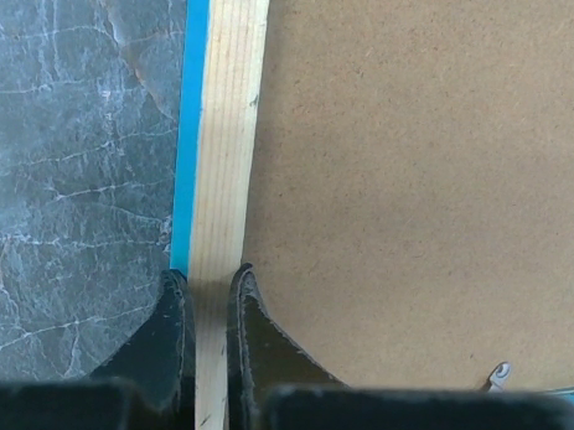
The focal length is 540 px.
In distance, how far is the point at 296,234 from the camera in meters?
0.161

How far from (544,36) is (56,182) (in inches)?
5.85

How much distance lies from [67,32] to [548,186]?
6.29 inches

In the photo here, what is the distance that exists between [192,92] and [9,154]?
0.049 meters

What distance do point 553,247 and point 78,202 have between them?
0.164 m

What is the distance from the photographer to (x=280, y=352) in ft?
0.292

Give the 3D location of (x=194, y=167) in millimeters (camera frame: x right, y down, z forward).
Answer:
(-25, -12, 140)

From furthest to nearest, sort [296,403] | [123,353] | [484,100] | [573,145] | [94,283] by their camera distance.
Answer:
[573,145], [484,100], [94,283], [123,353], [296,403]

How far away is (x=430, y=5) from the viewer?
6.01 inches

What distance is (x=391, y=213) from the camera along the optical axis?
0.560 ft

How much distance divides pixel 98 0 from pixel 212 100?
36 mm

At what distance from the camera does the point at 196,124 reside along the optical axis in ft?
0.453

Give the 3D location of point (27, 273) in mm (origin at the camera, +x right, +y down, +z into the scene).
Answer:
(-71, 16, 139)

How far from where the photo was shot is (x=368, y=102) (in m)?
0.155

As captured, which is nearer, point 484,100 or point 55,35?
point 55,35

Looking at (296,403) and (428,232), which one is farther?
(428,232)

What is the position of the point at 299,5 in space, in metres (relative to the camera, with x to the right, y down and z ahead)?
(0.003, -0.053, 0.138)

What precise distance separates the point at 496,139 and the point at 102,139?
12.1cm

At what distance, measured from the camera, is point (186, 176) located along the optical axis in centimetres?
14.3

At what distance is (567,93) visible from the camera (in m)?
0.182

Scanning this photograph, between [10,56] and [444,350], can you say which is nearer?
[10,56]

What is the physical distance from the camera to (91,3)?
0.125 metres

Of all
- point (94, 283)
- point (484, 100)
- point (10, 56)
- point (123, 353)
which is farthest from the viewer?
point (484, 100)
